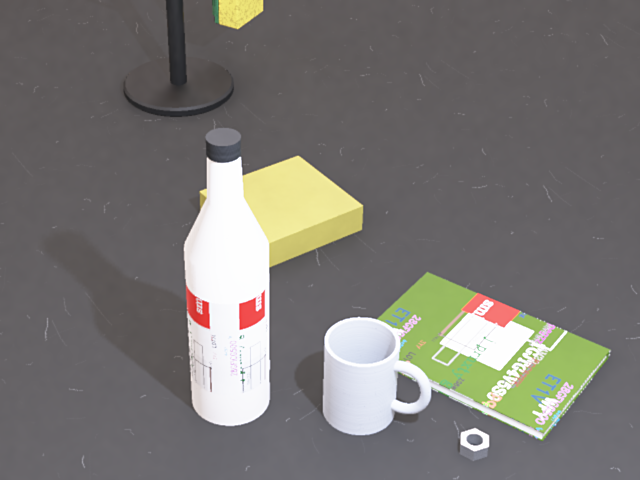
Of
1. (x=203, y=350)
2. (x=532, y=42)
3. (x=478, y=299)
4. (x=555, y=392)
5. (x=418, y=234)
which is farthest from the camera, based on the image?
(x=532, y=42)

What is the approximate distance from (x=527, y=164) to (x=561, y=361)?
392 millimetres

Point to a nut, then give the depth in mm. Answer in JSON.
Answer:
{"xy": [474, 439], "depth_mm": 1187}

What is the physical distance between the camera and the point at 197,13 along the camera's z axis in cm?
192.9

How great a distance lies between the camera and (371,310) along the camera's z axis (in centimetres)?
134.9

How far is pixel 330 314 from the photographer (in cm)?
134.3

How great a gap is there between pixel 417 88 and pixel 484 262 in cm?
40.7

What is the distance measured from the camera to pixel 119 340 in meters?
1.301

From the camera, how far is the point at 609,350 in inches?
50.67

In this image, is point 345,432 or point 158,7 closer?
point 345,432

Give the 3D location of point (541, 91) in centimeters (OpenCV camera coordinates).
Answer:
(31.1, -20.8, 175.1)

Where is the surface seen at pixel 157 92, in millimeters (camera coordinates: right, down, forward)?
(-221, -201, 1698)

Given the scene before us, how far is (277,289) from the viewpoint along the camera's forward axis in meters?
1.376

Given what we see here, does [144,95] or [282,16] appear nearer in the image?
[144,95]

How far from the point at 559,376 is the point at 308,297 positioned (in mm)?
286

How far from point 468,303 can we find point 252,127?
454 mm

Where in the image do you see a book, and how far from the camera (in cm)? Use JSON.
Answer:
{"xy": [492, 354], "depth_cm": 127.8}

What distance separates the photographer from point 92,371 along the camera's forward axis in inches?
49.66

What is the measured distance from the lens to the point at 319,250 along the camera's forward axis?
143.6 cm
